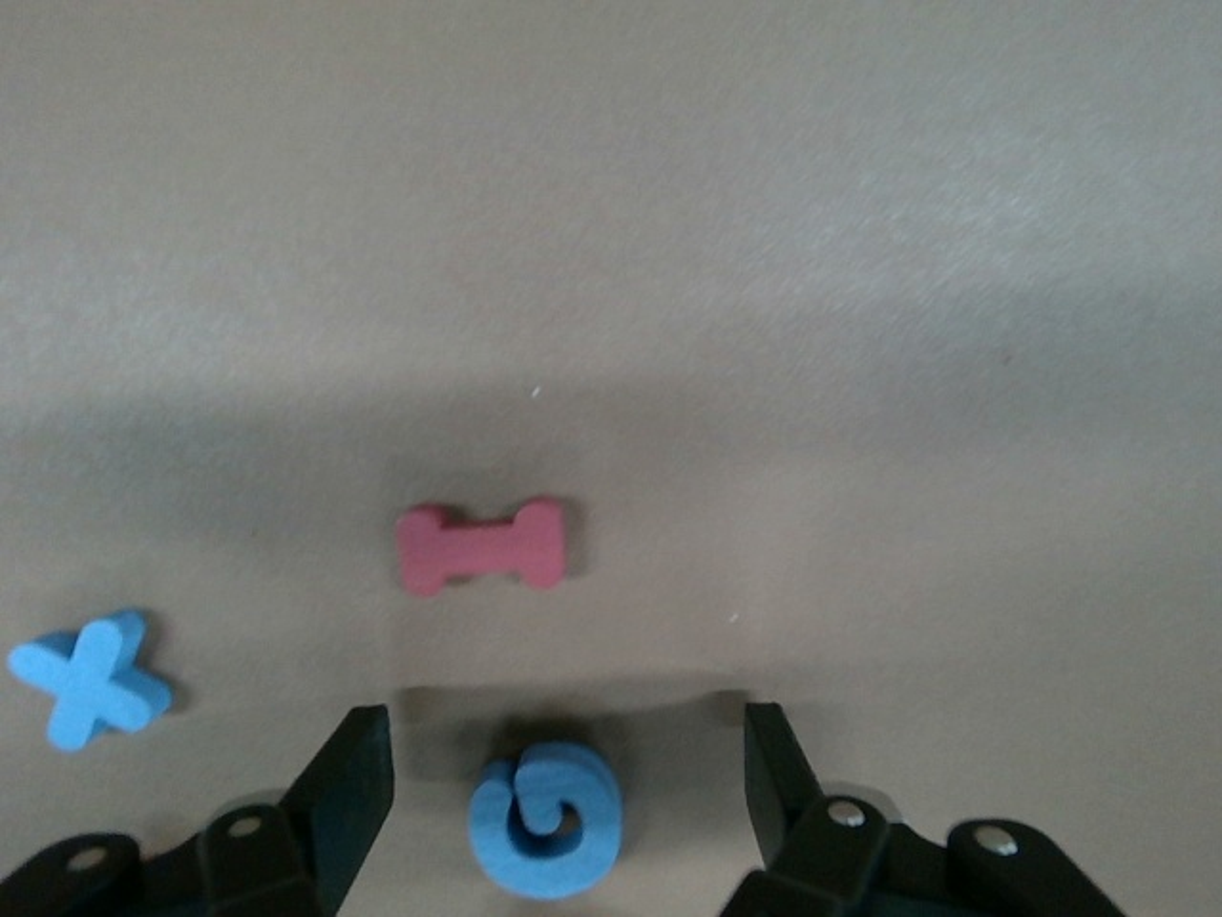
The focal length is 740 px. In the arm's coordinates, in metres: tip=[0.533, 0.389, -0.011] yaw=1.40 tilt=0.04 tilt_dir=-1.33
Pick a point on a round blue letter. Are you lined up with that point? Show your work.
Round blue letter: pixel (547, 824)
Where the gripper would land: (566, 730)
Error right in the picture ≈ -0.003 m
Error up in the picture ≈ -0.014 m
Picture right, in the arm's axes = (cos(yaw), sin(yaw)) = (cos(1.40), sin(1.40)) = (0.170, 0.985)
Picture up, in the arm's axes = (-sin(yaw), cos(yaw)) = (-0.985, 0.170)
Move = error right · picture right + error up · picture up = -0.003 · (0.170, 0.985) + (-0.014) · (-0.985, 0.170) = (0.013, -0.005) m
New position = tip + move = (0.533, 0.389) + (0.013, -0.005) = (0.546, 0.384) m
Distance to move = √(0.013² + (-0.005)²) = 0.014 m
Lined up (within 0.02 m)? 0.014 < 0.02, so yes
